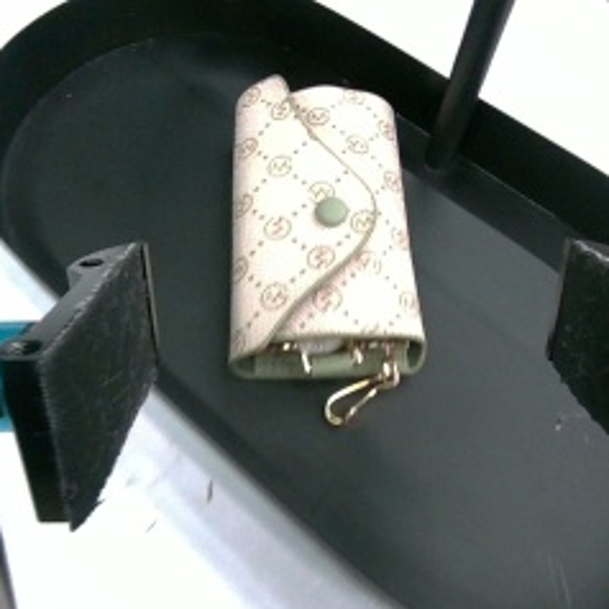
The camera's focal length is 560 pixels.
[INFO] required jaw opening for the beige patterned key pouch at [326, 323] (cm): 5.7
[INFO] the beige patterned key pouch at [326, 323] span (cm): 11.9
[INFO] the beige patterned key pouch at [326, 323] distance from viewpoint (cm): 16.9
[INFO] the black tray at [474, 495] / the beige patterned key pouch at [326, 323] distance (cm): 7.1
